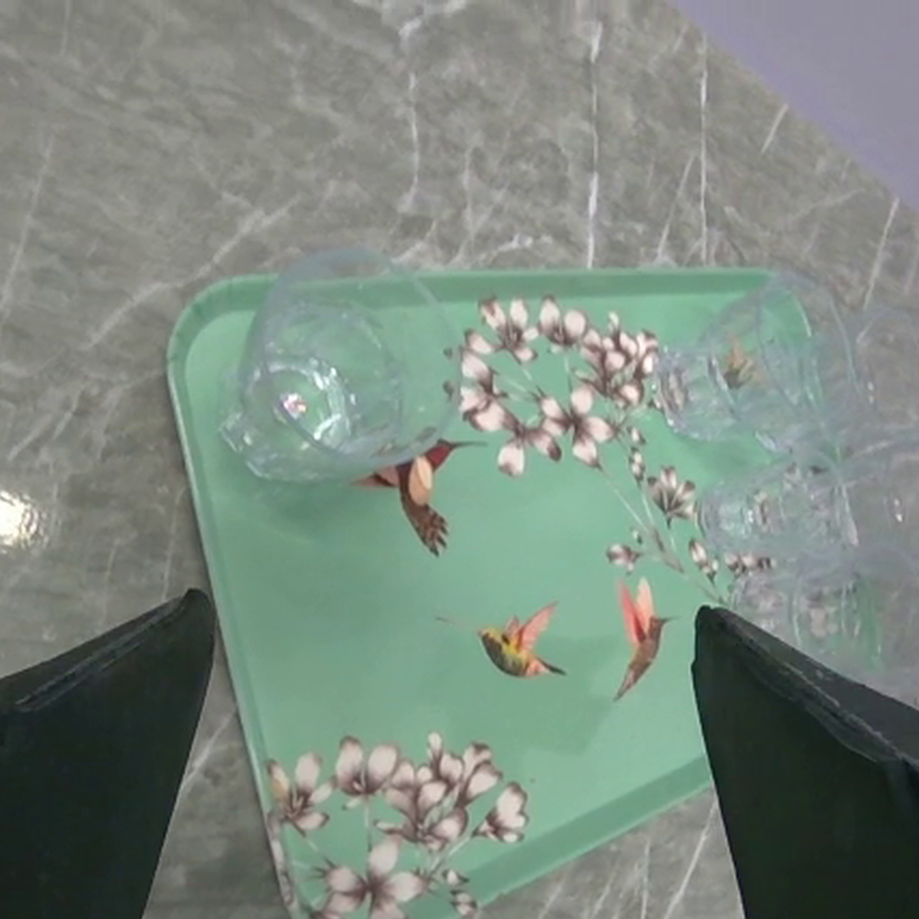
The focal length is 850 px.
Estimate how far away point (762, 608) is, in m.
0.552
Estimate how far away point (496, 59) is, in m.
0.496
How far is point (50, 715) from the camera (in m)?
0.096
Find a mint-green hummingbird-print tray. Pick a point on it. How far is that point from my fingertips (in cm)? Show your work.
Where the fingertips would meet: at (449, 622), depth ≈ 14.9 cm
Mint-green hummingbird-print tray: at (431, 780), depth ≈ 40.7 cm
Forward = object depth − fingertip depth = 40.7 − 14.9 = 25.8 cm
Right of the fingertips ≈ -1.9 cm
Down from the fingertips ≈ 10.7 cm
Distance = √(forward² + right² + down²) = √(25.8² + (-1.9)² + 10.7²) = 28.0 cm
